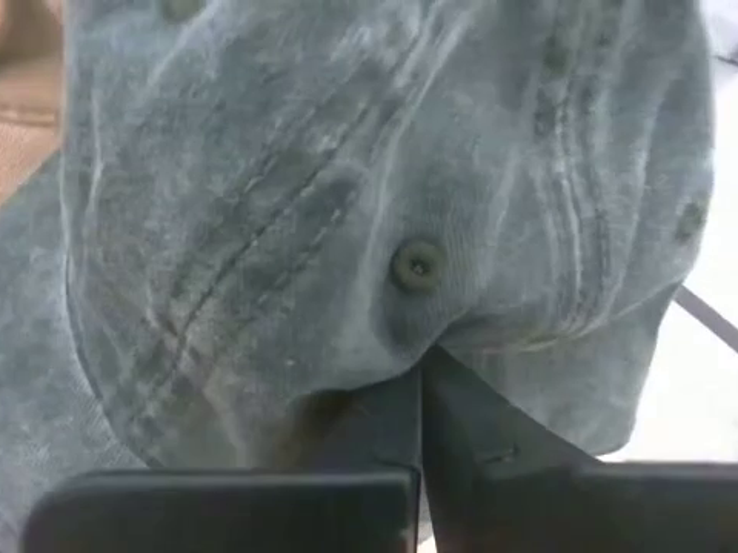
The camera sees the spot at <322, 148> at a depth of 79 mm.
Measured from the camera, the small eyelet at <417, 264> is 88 mm away.
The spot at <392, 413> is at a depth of 72 mm.
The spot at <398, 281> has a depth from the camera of 89 mm.
